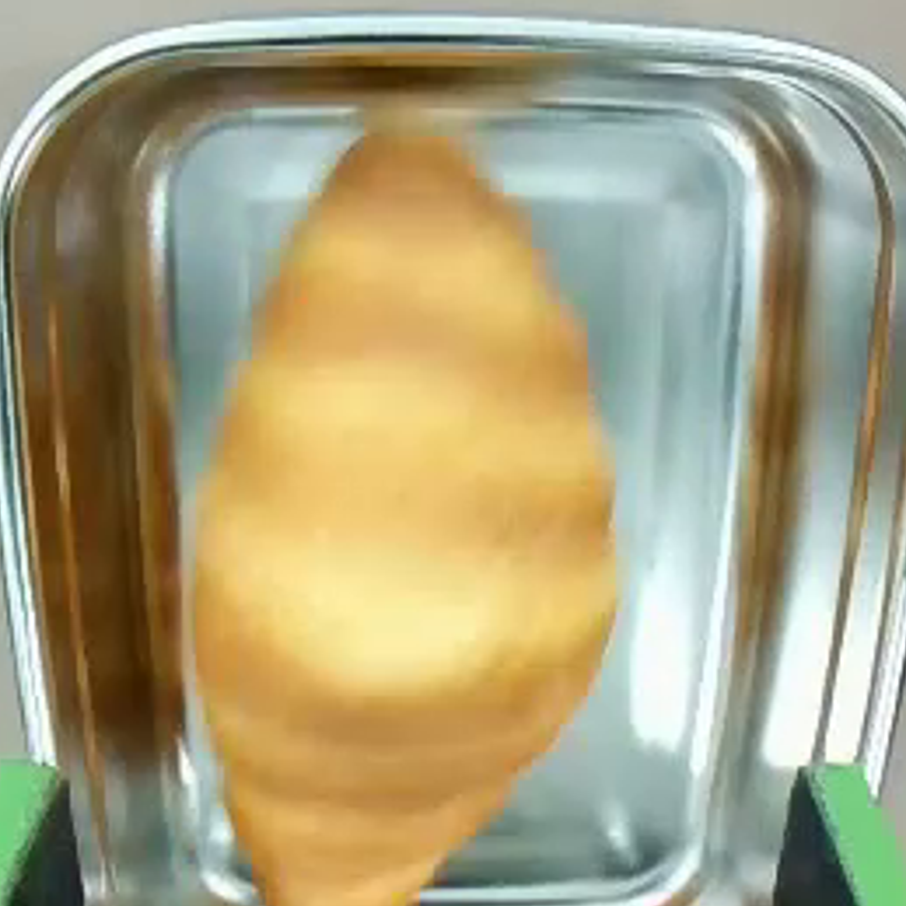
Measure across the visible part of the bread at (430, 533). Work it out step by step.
Actual size ≈ 6.2 cm
Endpoints: (195, 543), (614, 526)
Size in the image = √((614 - 195)² + (543 - 526)²) = 419 px
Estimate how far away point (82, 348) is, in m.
0.184
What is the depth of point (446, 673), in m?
0.175
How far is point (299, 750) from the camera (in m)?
0.183
